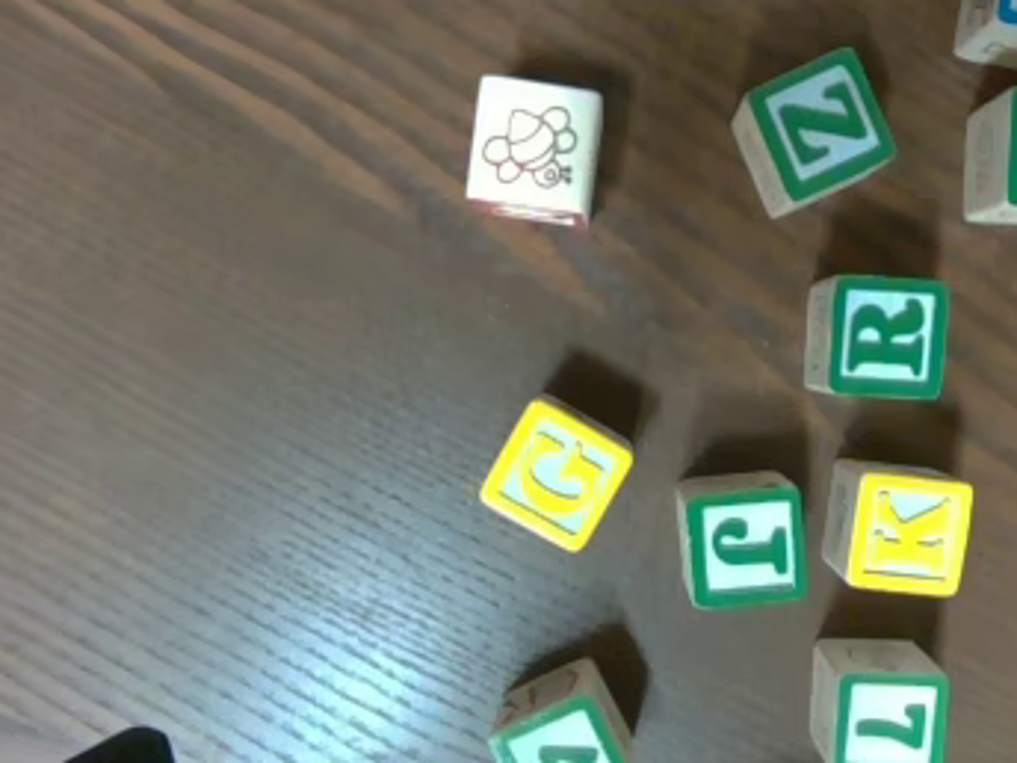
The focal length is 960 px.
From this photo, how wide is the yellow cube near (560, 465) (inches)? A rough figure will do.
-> 1 inch
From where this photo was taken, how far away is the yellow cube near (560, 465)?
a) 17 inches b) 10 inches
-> b
